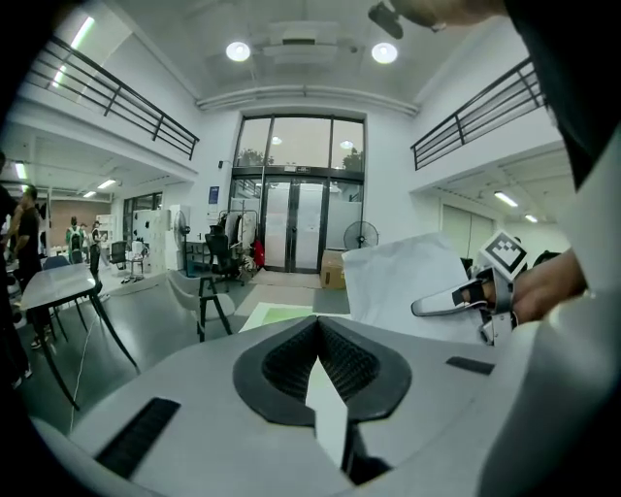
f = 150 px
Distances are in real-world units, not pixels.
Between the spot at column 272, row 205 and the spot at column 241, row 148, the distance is 196 centimeters.
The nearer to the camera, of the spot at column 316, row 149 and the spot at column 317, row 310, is the spot at column 317, row 310.
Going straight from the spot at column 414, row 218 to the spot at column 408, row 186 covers 83 centimeters.
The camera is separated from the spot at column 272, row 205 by 349 centimeters.
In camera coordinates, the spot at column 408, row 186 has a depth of 320 centimeters.
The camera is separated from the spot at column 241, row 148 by 335 centimeters.
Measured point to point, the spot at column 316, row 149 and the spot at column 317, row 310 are 371 centimeters apart.
